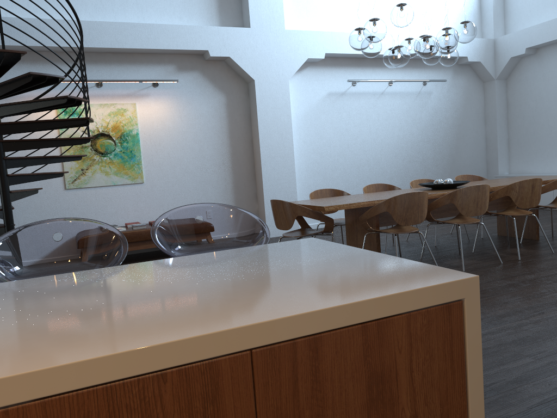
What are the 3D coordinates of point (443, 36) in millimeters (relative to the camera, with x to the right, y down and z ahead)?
(1768, -1850, 5184)

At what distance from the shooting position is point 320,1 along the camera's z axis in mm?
8384

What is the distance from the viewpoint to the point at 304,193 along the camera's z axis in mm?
8467

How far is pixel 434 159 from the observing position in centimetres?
958

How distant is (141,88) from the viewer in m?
7.27

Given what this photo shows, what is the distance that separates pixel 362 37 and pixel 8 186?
4168mm

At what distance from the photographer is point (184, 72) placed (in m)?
7.51

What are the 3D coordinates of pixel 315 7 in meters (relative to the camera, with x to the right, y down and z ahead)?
(0.65, -3.48, 8.36)

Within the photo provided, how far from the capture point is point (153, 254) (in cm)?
710

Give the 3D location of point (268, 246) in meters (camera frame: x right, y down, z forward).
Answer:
(-0.04, 0.15, 1.88)

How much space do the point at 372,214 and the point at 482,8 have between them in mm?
7402

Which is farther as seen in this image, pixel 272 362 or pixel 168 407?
pixel 272 362

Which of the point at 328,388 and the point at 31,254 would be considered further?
the point at 31,254

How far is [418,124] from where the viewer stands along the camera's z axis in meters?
9.38

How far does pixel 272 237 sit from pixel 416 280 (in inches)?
265

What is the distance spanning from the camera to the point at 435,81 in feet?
31.1

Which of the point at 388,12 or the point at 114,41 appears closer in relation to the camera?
the point at 114,41

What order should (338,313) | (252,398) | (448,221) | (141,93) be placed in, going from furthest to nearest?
(141,93) > (448,221) > (338,313) > (252,398)

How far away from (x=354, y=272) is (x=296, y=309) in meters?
0.35

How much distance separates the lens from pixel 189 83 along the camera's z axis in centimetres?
756

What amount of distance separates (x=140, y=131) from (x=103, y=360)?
6.83 meters

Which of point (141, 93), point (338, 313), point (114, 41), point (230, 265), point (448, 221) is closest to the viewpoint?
point (338, 313)

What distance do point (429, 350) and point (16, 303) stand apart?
1.07 meters
